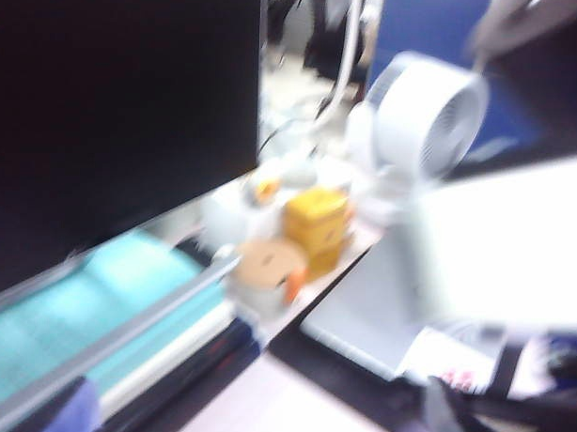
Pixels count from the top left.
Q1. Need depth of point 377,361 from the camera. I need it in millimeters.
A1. 517

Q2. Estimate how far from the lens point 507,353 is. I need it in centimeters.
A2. 56.1

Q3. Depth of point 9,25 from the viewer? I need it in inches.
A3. 11.2

